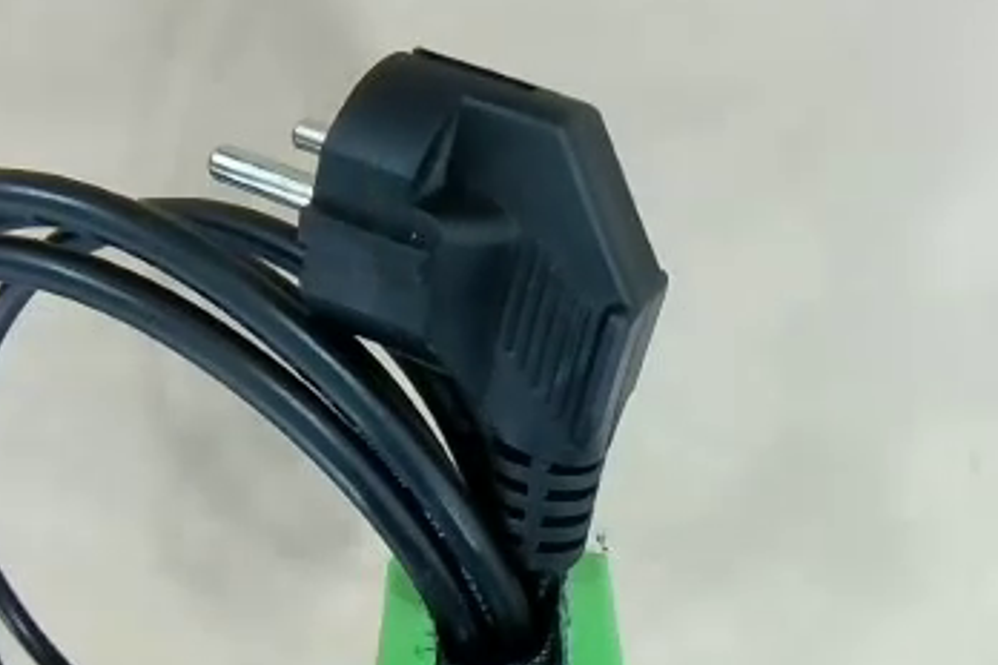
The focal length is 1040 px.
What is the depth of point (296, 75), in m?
0.221
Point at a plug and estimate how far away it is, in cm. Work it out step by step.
Position in the image: (477, 242)
Edges: (401, 354), (622, 176)
Apparent span = sqrt((622 - 401)**2 + (354 - 176)**2) = 284 px
True span ~ 3.4 cm
Depth = focal length * true span / apparent span = 1040 * 3.4 / 284 = 12.5 cm
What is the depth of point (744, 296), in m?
0.243
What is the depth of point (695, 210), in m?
0.234
